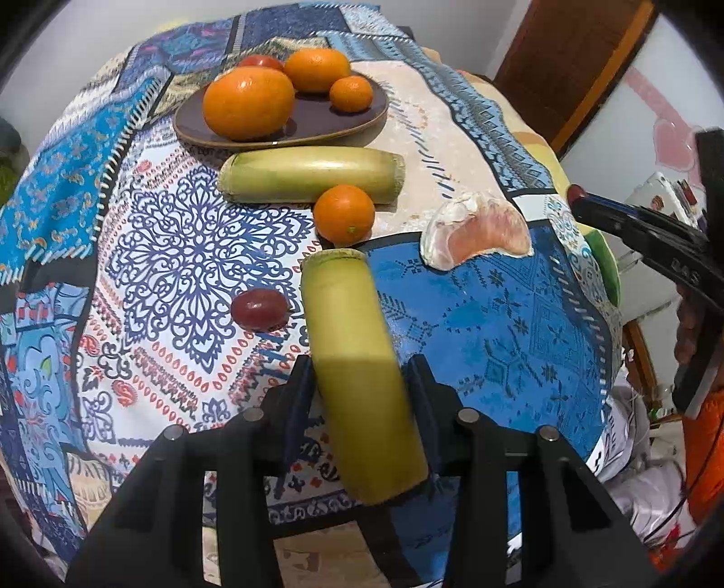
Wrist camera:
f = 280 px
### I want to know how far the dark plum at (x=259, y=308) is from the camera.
0.122 m from the camera.

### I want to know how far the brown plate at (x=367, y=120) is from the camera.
0.187 m from the camera.

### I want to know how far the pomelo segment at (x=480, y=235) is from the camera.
0.173 m from the camera.

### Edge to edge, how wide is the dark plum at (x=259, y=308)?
I'd say 0.021 m.

